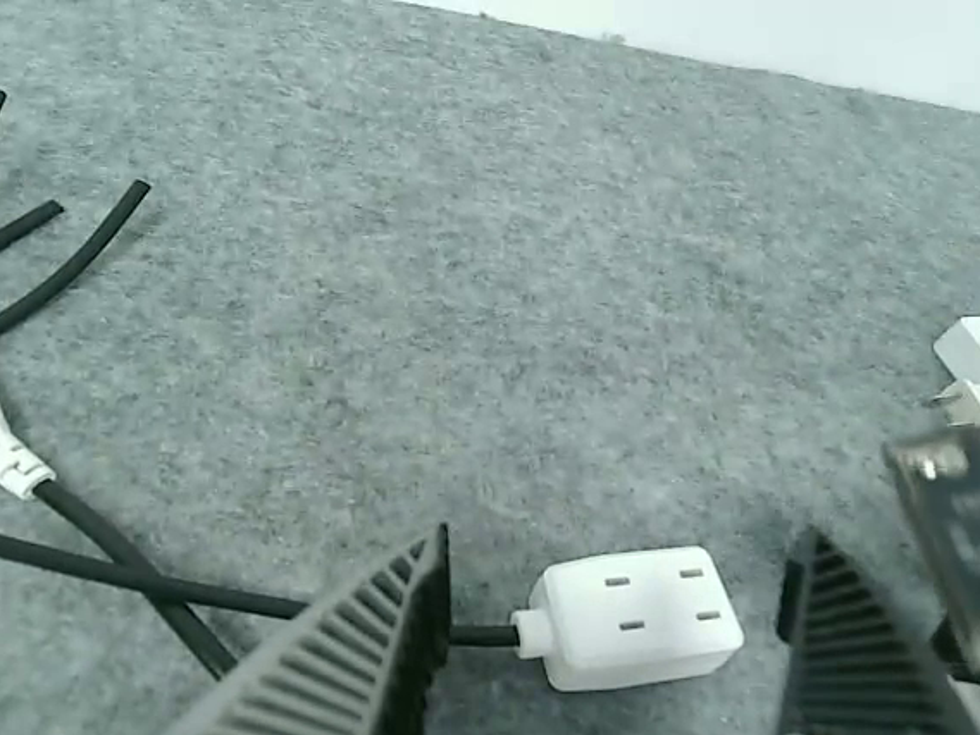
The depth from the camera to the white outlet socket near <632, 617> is 19.1 centimetres.
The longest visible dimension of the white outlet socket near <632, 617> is 5.5 centimetres.
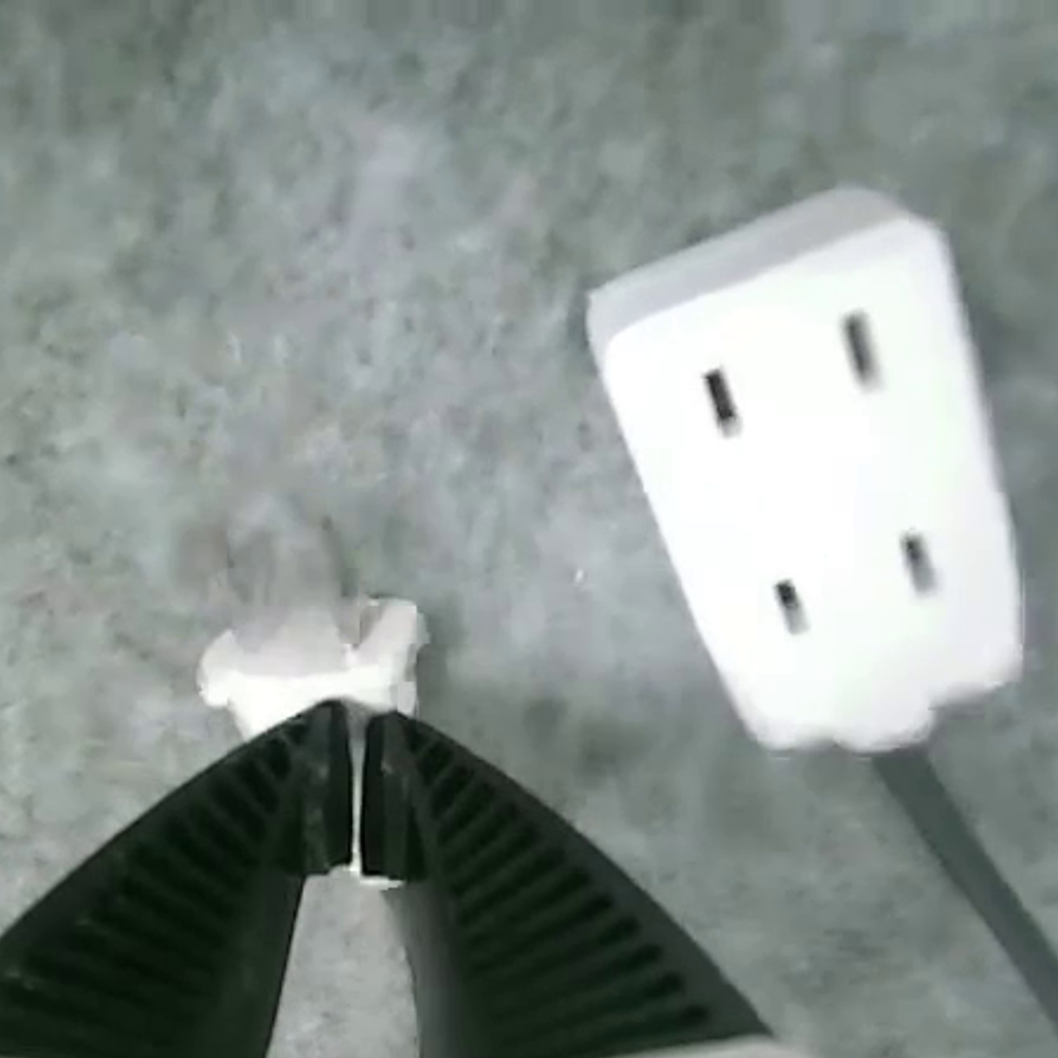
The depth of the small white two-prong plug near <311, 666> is 12.0 centimetres.
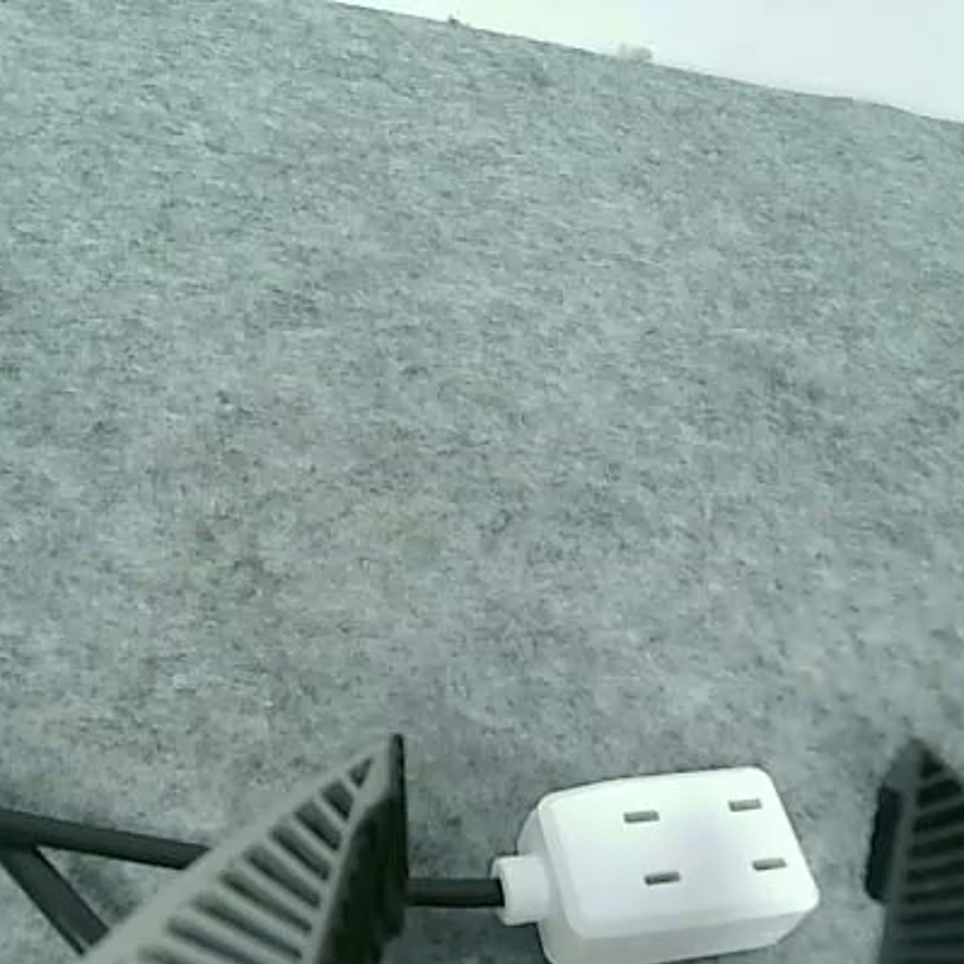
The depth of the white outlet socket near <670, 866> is 19.1 centimetres.
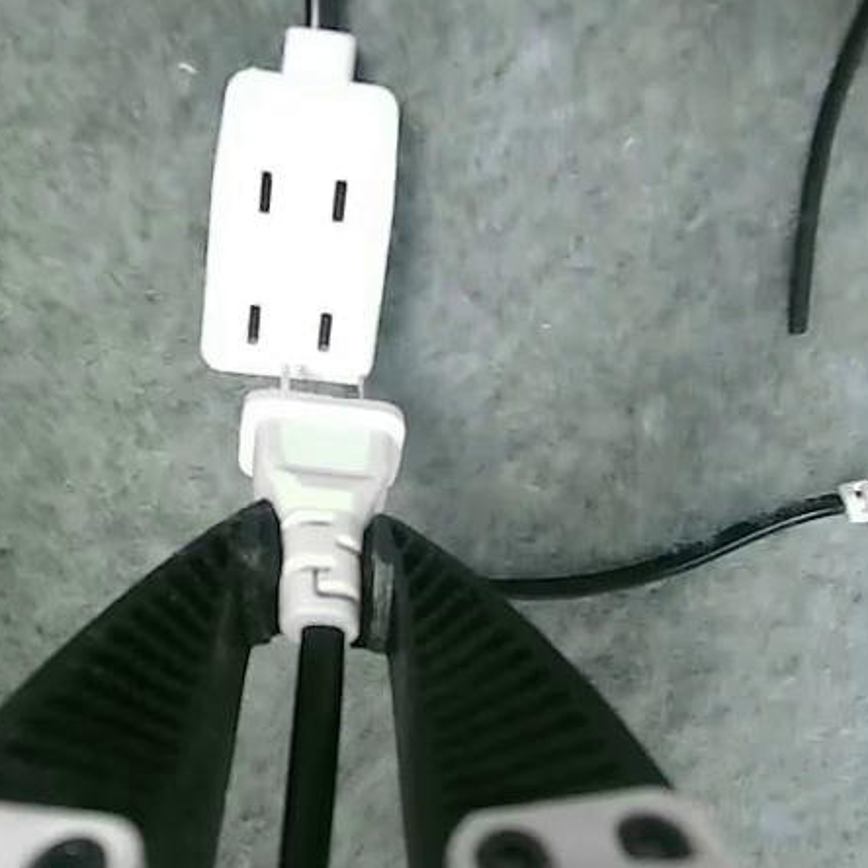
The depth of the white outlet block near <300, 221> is 14.2 centimetres.
